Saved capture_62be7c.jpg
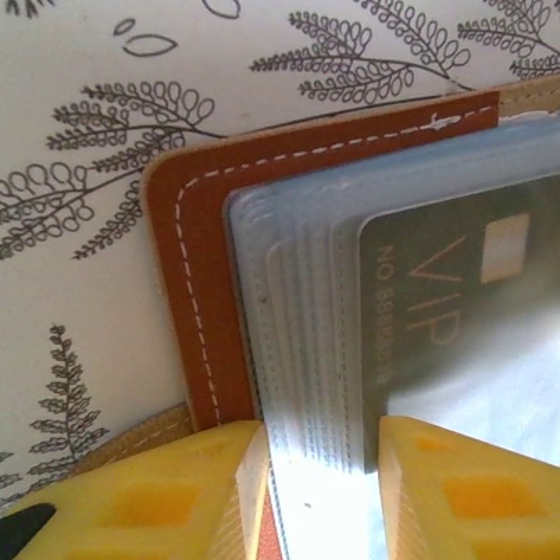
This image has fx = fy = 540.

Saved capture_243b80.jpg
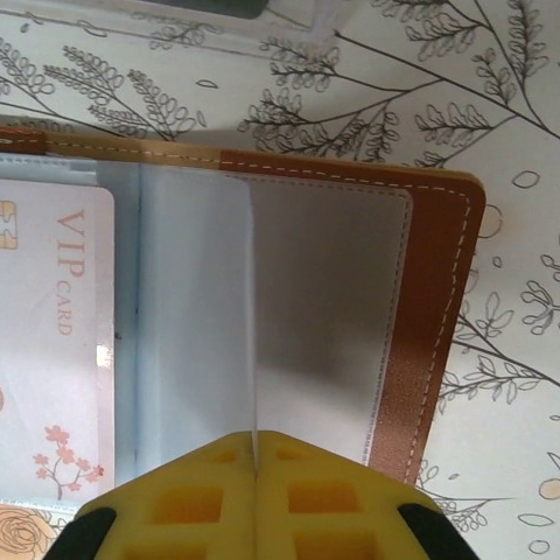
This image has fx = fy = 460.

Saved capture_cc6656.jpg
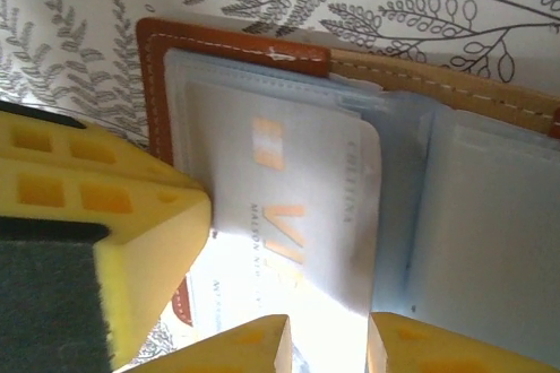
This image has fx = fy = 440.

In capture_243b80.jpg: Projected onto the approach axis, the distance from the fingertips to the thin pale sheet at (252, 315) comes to 3 cm.
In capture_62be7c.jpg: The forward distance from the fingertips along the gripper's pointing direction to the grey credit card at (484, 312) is 1 cm.
